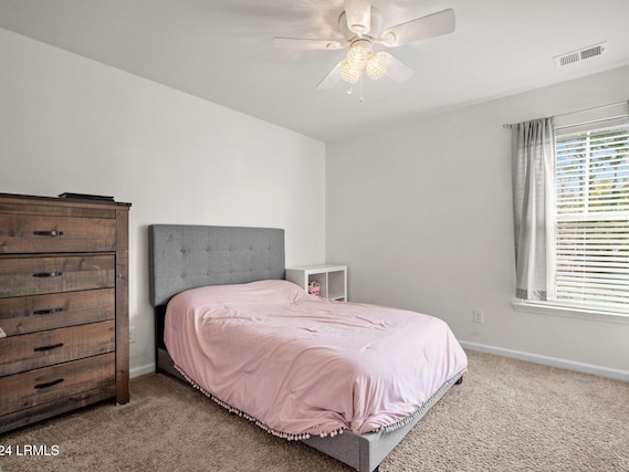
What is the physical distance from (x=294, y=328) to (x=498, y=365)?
194 cm

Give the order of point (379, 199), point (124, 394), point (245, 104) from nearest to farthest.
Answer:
point (124, 394) → point (245, 104) → point (379, 199)

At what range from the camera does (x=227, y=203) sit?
11.1ft

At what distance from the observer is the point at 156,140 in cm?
287

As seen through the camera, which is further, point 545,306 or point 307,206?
point 307,206

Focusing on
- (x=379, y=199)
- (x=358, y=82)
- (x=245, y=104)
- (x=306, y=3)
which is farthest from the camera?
(x=379, y=199)

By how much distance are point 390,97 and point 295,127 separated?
1.28 meters

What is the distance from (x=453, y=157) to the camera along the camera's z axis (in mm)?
3388

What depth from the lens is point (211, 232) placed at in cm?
316

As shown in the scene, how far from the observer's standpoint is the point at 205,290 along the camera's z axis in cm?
282

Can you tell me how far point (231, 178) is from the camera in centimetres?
343

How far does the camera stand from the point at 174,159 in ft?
9.74

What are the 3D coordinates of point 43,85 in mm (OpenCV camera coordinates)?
(-1810, -1007, 2323)

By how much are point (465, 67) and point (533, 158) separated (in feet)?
3.32

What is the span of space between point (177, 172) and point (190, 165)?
0.50ft

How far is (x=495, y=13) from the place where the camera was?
1905 millimetres

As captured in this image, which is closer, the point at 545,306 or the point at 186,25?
the point at 186,25

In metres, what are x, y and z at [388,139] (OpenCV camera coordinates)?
(0.86, -1.11, 3.89)

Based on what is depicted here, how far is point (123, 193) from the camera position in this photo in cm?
268

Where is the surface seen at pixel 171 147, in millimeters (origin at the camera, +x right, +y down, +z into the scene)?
(-1228, -764, 2961)

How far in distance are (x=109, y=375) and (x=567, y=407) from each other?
2.96 m

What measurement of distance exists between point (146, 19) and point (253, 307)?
6.74ft

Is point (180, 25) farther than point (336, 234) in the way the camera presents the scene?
No
